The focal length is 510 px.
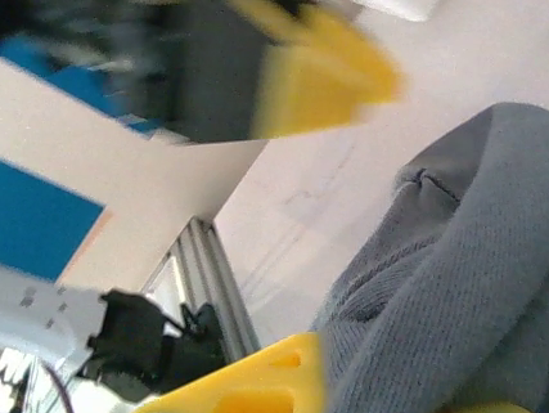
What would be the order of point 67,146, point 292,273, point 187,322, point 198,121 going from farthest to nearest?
1. point 67,146
2. point 187,322
3. point 292,273
4. point 198,121

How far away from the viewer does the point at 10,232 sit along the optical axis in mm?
753

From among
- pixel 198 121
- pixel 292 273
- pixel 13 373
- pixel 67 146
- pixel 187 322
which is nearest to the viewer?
pixel 198 121

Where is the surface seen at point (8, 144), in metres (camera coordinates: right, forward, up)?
(-0.351, 0.702, 0.083)

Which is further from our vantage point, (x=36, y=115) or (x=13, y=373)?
(x=13, y=373)

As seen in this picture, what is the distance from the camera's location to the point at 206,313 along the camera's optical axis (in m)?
0.635

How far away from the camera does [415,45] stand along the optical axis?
0.542 m

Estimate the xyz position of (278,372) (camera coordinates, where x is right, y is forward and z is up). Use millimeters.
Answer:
(1, 78, -25)

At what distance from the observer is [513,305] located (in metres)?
0.070

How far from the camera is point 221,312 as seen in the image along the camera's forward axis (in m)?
0.622

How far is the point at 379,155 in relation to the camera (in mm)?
507

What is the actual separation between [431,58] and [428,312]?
0.490 meters

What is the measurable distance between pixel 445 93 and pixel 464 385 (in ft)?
1.449

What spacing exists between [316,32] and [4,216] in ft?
2.111

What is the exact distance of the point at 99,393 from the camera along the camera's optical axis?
0.778 metres

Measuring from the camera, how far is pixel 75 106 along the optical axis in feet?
2.315

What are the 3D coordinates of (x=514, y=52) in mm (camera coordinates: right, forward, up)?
(209, 413, 134)

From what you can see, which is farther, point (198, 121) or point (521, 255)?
point (198, 121)

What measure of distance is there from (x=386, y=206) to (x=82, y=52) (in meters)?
0.299

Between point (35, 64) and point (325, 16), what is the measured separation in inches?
21.46

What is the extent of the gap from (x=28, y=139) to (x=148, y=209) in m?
0.192

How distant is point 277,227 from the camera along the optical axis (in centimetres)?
61.1

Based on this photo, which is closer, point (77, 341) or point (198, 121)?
point (198, 121)
